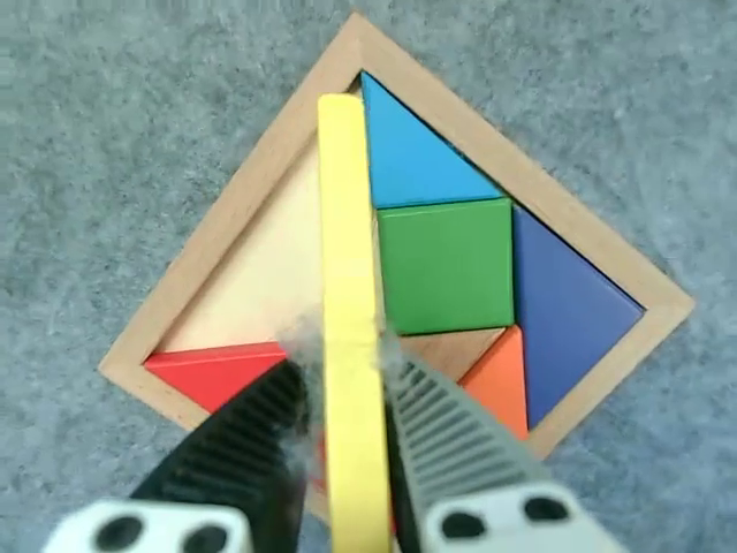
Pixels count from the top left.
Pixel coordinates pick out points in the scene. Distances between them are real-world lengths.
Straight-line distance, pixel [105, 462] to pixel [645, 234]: 16.9 cm.
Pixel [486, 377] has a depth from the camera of 13.7 cm.
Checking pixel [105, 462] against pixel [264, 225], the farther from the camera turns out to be pixel [105, 462].
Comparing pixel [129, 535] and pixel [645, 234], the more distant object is pixel [645, 234].
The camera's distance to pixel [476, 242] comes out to 12.8 cm.
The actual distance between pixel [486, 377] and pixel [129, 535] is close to 9.1 cm.
